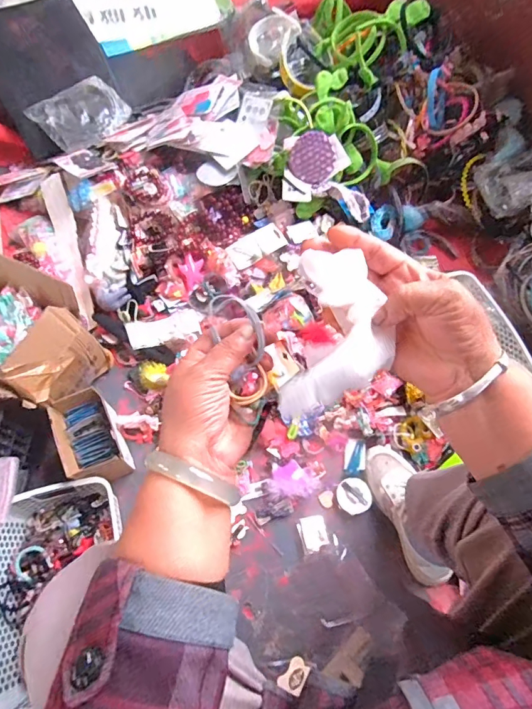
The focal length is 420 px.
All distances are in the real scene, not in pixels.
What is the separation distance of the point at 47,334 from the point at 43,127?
0.67 m

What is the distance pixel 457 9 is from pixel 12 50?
120.8 cm

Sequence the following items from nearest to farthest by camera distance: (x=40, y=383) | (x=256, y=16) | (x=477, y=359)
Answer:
(x=477, y=359), (x=40, y=383), (x=256, y=16)

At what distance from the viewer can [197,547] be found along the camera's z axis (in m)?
0.28

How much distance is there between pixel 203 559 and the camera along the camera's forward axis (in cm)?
27.5

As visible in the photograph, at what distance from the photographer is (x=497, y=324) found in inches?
34.44

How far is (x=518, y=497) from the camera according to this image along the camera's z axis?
0.28 meters

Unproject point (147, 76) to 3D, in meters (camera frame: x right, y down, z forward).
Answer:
(-0.324, -0.762, 1.151)

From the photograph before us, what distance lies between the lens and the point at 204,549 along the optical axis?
27.8 centimetres

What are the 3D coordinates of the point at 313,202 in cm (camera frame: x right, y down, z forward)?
(11.0, -35.1, 97.4)

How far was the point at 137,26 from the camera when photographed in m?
1.13

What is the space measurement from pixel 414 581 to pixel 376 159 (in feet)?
2.91

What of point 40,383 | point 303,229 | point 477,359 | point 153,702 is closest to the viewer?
point 153,702

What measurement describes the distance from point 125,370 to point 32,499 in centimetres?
30.3

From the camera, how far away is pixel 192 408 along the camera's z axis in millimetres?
300

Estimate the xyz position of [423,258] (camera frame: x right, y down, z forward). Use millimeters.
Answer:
(403, -244, 1073)

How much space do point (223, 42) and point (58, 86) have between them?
44.3 cm

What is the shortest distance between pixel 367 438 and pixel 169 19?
1.22 m

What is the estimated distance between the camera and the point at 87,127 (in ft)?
3.44

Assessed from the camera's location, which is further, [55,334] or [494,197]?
[494,197]

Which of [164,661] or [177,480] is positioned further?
[177,480]

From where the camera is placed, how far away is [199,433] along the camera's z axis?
0.29m

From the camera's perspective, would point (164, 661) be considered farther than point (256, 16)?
No
